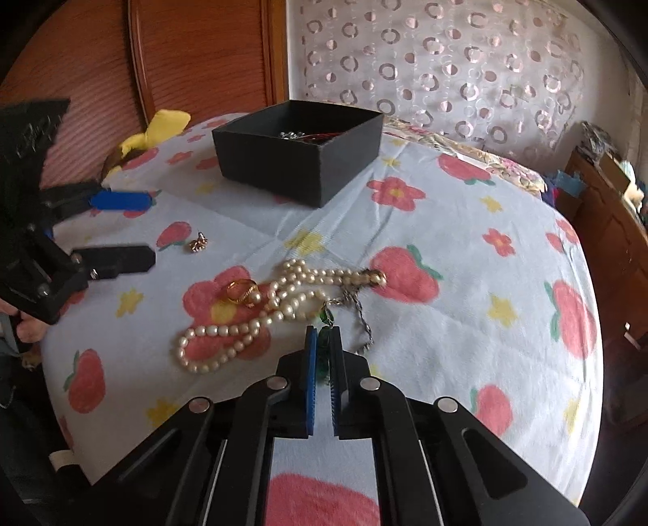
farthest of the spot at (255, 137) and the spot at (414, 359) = the spot at (255, 137)
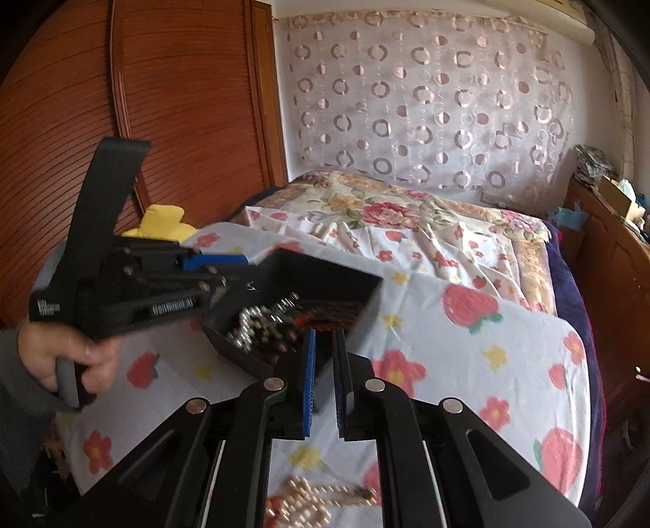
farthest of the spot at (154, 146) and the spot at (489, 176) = the spot at (489, 176)
